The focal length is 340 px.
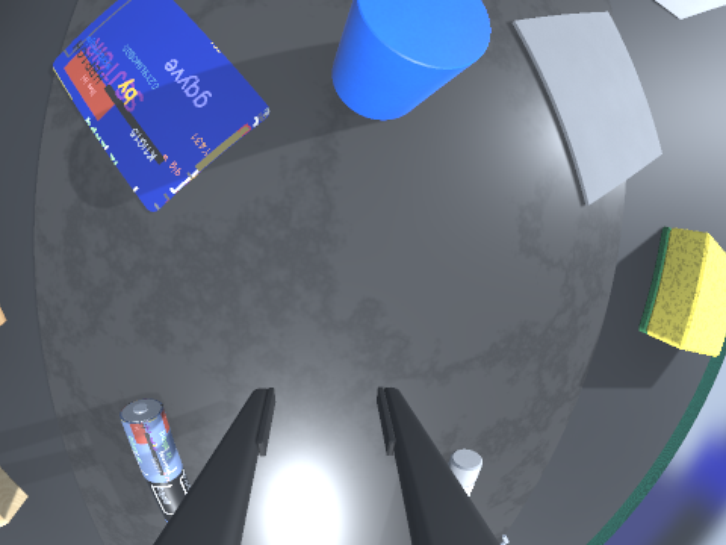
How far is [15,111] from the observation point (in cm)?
7.5

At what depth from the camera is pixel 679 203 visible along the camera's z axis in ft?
0.508

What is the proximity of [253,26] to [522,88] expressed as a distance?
10.8 centimetres

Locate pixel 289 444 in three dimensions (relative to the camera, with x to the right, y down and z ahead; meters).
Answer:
(-0.029, 0.071, 0.125)

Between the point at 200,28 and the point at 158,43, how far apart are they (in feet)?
0.054

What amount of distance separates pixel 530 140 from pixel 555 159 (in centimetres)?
1.6

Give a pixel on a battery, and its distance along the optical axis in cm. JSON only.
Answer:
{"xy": [156, 453], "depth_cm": 9.7}

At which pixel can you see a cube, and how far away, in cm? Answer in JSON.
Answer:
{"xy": [8, 489], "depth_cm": 9.1}

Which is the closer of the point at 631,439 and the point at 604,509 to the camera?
the point at 631,439

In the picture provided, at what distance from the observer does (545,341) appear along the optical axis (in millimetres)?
141

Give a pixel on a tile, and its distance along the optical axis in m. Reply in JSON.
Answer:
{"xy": [593, 97], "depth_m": 0.123}

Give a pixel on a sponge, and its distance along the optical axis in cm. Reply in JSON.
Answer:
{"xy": [685, 289], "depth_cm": 13.0}

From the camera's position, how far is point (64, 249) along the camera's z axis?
0.092 m

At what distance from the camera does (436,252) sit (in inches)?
4.77

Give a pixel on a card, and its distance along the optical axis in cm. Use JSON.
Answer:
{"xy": [158, 94], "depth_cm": 9.0}

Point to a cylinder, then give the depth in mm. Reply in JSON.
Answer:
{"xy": [406, 52], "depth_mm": 60}

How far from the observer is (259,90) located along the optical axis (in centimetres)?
9.8

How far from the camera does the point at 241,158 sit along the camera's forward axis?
0.101m

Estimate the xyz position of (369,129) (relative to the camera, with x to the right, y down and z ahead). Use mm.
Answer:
(3, -48, 108)

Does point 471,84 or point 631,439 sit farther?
point 631,439

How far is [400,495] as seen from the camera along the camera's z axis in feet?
0.469

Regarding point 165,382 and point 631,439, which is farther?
point 631,439

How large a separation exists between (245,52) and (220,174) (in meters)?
0.045
